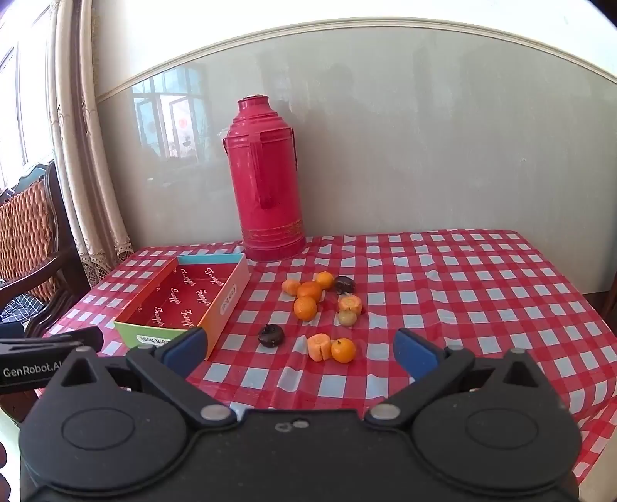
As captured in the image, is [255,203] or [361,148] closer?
[255,203]

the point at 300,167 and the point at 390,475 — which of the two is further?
the point at 300,167

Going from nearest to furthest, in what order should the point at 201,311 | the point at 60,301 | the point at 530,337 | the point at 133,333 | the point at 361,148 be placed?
the point at 530,337 → the point at 133,333 → the point at 201,311 → the point at 361,148 → the point at 60,301

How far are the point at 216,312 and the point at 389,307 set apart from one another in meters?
0.272

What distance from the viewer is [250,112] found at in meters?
0.524

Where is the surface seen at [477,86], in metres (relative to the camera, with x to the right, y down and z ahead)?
(0.431, -0.430, 0.506)

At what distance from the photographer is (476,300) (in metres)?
0.418

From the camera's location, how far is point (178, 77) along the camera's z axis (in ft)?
2.020

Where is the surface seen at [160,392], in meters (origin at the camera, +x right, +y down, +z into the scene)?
(-0.036, 0.033, 0.062)

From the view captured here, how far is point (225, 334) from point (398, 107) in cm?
60.8

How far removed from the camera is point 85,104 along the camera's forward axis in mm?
586

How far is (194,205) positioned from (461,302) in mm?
714

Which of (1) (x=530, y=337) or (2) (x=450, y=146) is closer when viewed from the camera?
(1) (x=530, y=337)

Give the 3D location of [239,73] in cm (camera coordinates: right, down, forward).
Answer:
(-15.6, -47.1, 59.7)

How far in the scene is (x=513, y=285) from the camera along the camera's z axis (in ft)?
1.401

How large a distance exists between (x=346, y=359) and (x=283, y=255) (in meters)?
0.339

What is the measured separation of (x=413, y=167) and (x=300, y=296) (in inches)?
17.01

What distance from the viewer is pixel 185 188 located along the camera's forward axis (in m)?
0.761

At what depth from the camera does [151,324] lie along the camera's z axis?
0.466m

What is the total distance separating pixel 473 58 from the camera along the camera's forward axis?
47.4 cm

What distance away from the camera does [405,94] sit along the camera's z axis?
0.560m

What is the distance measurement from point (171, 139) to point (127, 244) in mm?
378

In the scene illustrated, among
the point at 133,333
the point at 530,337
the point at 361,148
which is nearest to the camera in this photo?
the point at 530,337
